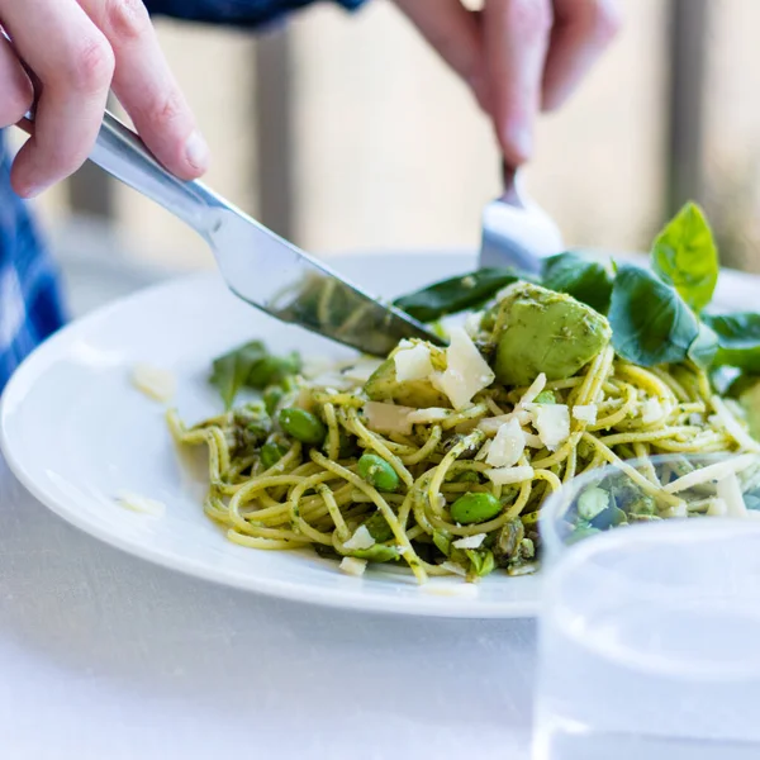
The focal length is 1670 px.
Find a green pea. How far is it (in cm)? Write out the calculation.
Pixel: (475, 508)
Edges: (450, 512), (500, 503)
Size in pixels = √((500 - 450)² + (512 - 503)²) = 51 px
True size ≈ 1.6 cm
Distance = focal length × true size / size in pixels = 1670 × 1.6 / 51 = 52.4 cm
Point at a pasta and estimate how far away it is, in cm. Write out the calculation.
Pixel: (447, 457)
Edges: (209, 493), (741, 422)
Size in pixels = √((741 - 209)² + (493 - 422)²) = 537 px
True size ≈ 17.6 cm
Distance = focal length × true size / size in pixels = 1670 × 17.6 / 537 = 54.7 cm
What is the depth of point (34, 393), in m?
0.572
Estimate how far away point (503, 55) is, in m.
0.656
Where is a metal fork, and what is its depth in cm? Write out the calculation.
Pixel: (517, 229)
Edges: (503, 167), (528, 271)
Size in pixels = √((528 - 503)² + (271 - 167)²) = 107 px
True size ≈ 4.3 cm
Distance = focal length × true size / size in pixels = 1670 × 4.3 / 107 = 67.1 cm
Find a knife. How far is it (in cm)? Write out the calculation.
Pixel: (259, 252)
Edges: (31, 112), (441, 343)
Size in pixels = √((441 - 31)² + (343 - 112)²) = 471 px
True size ≈ 15.9 cm
Distance = focal length × true size / size in pixels = 1670 × 15.9 / 471 = 56.4 cm
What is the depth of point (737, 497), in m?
0.509
